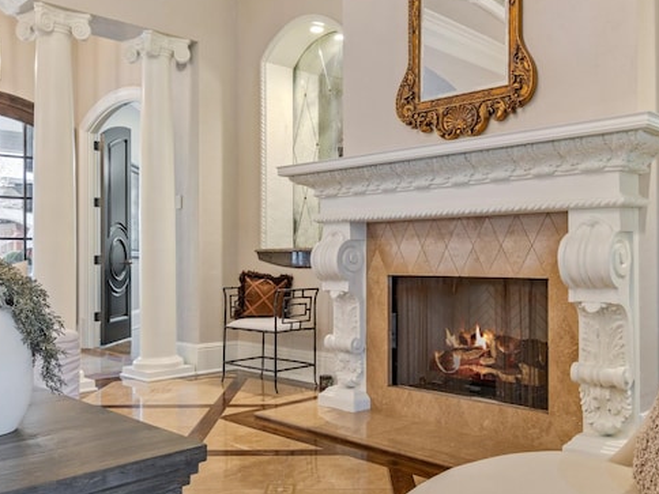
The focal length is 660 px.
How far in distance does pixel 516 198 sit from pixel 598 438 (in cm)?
107

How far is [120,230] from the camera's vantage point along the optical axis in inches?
280

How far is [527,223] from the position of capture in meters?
3.05

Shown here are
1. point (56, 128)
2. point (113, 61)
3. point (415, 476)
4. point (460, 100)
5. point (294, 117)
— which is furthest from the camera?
point (113, 61)

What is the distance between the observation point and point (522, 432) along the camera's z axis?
3.04 meters

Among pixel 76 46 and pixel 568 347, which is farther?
pixel 76 46

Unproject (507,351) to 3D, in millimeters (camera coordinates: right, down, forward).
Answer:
(876, 517, 3235)

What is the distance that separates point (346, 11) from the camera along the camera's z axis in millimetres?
3782

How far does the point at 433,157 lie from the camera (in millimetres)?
3088

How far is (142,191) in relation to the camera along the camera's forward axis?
5080 mm

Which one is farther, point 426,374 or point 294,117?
point 294,117

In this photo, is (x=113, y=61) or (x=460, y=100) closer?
(x=460, y=100)

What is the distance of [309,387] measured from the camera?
465 centimetres

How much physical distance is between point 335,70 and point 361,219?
1.96 m

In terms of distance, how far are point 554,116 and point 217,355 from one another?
337cm

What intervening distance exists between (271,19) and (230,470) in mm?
3623

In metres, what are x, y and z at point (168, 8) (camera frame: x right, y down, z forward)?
(-1.23, -1.82, 5.01)

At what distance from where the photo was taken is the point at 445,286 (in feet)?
11.4

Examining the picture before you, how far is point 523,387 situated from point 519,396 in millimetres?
52

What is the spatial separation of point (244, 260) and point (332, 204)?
1.80 m

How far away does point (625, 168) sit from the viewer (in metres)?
2.60

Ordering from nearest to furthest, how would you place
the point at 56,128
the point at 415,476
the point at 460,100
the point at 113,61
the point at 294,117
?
the point at 415,476 < the point at 460,100 < the point at 56,128 < the point at 294,117 < the point at 113,61

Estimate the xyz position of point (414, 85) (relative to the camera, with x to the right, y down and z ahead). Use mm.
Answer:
(439, -836, 3387)
